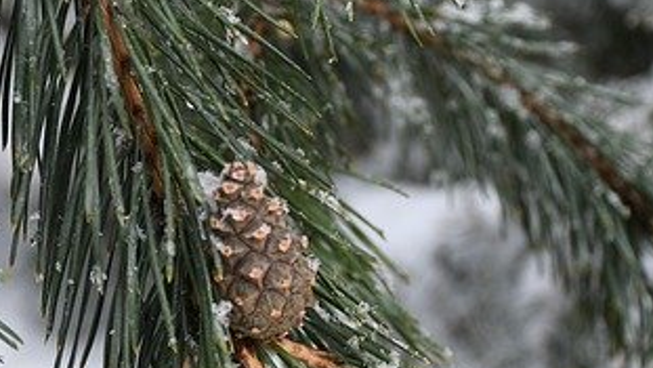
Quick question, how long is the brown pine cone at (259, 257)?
about 4.4cm

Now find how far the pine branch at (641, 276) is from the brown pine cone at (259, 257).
about 32.5cm

